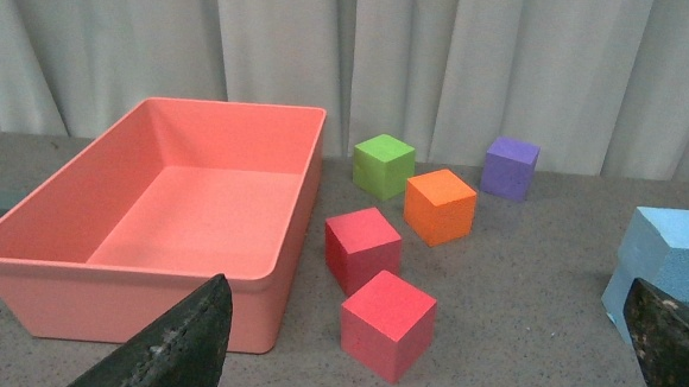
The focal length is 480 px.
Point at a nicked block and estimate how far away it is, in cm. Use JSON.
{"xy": [389, 317], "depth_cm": 38.4}
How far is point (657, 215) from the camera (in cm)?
42.2
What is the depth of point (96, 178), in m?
0.52
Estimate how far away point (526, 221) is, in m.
0.61
